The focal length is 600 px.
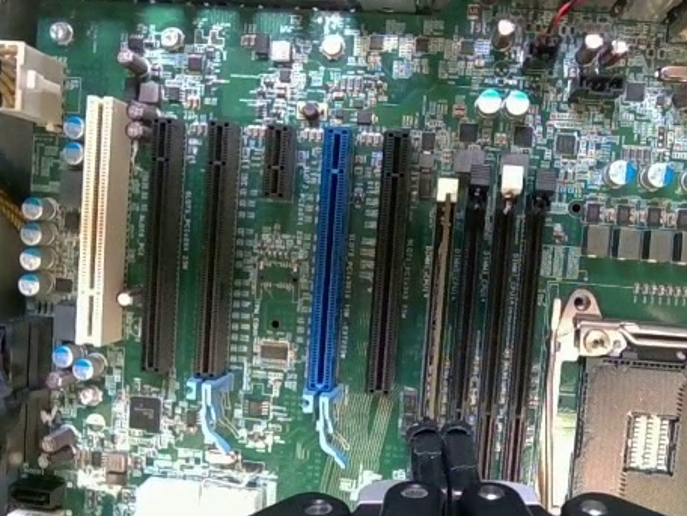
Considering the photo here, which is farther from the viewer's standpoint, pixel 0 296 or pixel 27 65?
pixel 0 296

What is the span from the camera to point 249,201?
218 mm

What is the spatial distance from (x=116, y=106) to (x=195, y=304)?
0.240ft

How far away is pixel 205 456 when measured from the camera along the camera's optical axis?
8.74 inches

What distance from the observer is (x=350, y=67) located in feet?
0.693

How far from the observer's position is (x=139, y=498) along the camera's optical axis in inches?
8.54

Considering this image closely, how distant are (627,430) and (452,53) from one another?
0.474 ft

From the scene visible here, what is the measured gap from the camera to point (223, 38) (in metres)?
0.218

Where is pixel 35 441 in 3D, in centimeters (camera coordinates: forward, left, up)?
(22.3, 11.2, -6.7)

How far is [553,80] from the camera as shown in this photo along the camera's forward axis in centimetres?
20.0

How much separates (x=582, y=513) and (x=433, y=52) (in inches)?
6.27

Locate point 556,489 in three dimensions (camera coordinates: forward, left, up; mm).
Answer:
(200, -75, -82)

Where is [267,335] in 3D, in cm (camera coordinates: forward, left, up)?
(21.8, 2.7, -2.8)

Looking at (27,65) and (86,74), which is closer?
(27,65)

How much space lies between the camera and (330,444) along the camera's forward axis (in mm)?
203

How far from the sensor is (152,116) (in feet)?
0.714

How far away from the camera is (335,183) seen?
0.205m

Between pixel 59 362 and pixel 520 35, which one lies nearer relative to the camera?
pixel 520 35

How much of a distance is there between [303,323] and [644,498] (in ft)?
0.442

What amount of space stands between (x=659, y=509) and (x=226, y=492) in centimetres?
15.4

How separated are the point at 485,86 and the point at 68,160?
149 millimetres
